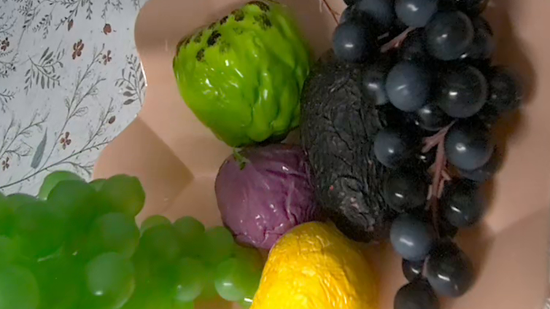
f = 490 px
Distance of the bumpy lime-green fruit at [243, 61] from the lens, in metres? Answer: Depth: 0.236 m.
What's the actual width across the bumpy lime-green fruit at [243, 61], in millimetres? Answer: Roughly 67 mm.
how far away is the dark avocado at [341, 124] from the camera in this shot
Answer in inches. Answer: It's about 8.8 in away.
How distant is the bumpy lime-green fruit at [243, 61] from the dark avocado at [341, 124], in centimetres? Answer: I get 5.5 cm.
